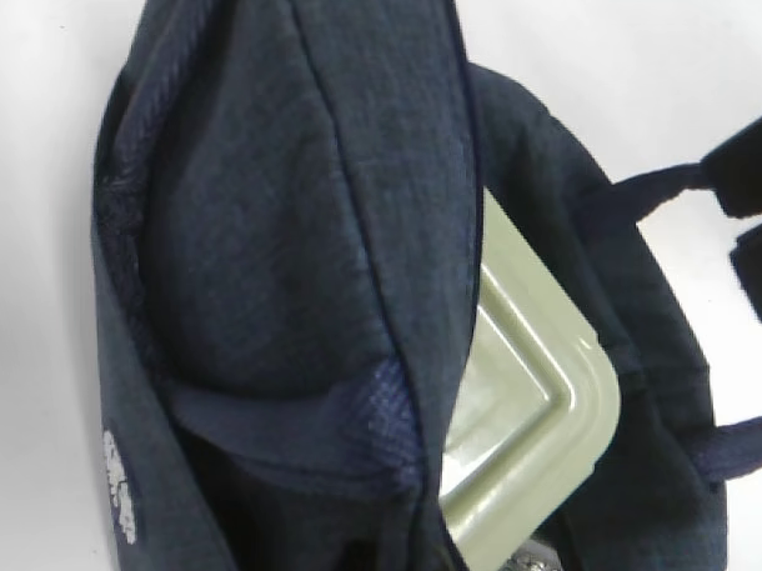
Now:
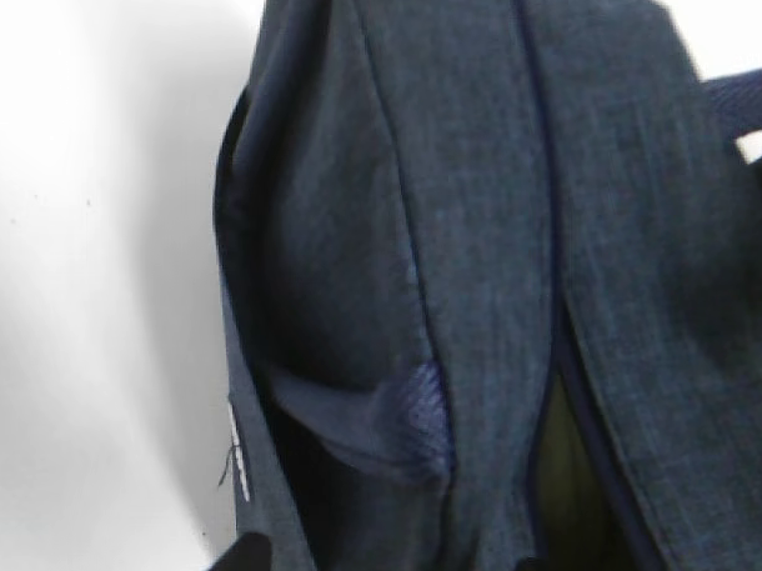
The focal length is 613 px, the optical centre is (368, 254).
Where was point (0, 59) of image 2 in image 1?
out of view
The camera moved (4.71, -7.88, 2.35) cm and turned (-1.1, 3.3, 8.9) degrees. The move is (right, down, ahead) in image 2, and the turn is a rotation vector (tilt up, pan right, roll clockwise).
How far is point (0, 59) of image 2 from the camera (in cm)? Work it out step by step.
In image 1: out of view, so can't triangulate
Depth ≈ 35.7 cm
